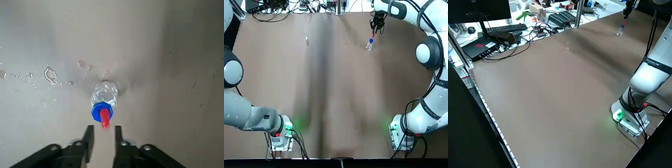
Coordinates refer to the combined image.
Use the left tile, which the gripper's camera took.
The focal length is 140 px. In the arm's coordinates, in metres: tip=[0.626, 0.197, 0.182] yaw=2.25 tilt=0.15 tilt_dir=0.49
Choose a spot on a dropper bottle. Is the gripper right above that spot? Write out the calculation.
Dropper bottle: pixel (104, 94)
Going straight down, the gripper lands at: (108, 105)
Error right in the picture ≈ -0.010 m
Error up in the picture ≈ 0.005 m
Picture right, in the arm's axes = (cos(yaw), sin(yaw)) = (cos(2.25), sin(2.25)) = (-0.628, 0.778)
Picture up, in the arm's axes = (-sin(yaw), cos(yaw)) = (-0.778, -0.628)
Move = error right · picture right + error up · picture up = -0.010 · (-0.628, 0.778) + 0.005 · (-0.778, -0.628) = (0.002, -0.011) m
Target = tip + move = (0.626, 0.197) + (0.002, -0.011) = (0.628, 0.186) m
Distance to move = √(0.002² + (-0.011)²) = 0.011 m
Lined up (within 0.02 m)? 0.011 < 0.02, so yes
